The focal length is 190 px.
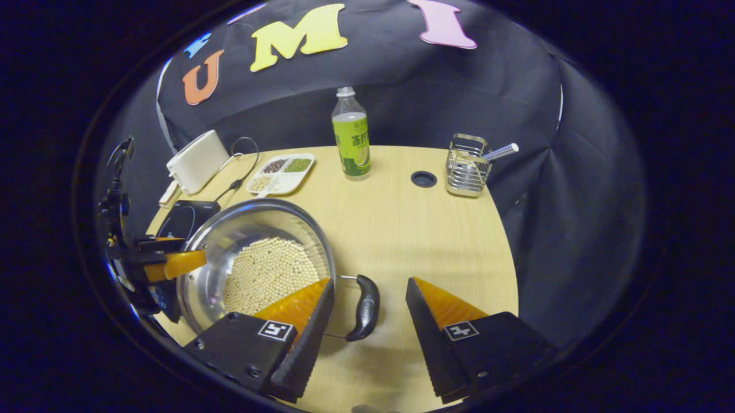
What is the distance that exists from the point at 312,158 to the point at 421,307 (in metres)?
0.44

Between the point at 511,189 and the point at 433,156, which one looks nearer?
the point at 433,156

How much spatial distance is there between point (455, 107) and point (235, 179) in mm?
707

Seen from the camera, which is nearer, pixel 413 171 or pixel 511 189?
pixel 413 171

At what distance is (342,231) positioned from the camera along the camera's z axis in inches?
11.65

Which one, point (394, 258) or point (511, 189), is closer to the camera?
point (394, 258)

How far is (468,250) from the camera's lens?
249mm

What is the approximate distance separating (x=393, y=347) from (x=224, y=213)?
0.33 metres

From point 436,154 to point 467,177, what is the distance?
0.552ft

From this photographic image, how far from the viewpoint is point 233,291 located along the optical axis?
0.21 metres

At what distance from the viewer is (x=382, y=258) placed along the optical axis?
0.26 m

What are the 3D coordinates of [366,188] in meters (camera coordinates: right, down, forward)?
(-0.005, -0.052, 0.366)

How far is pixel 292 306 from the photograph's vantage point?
0.317 feet

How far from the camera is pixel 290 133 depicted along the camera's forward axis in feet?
1.87

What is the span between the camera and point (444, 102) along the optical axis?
0.43m

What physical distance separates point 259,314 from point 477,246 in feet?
0.96

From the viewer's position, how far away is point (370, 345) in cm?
16.9

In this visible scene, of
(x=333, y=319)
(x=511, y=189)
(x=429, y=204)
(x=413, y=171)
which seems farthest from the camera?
(x=511, y=189)

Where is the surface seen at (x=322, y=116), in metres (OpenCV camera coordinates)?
(-0.150, -0.352, 0.519)

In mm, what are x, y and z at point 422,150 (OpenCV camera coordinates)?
(147, -188, 465)

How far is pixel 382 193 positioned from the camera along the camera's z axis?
0.35 metres

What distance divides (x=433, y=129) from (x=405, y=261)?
48.5 cm

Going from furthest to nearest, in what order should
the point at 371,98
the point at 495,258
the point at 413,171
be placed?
the point at 371,98 → the point at 413,171 → the point at 495,258
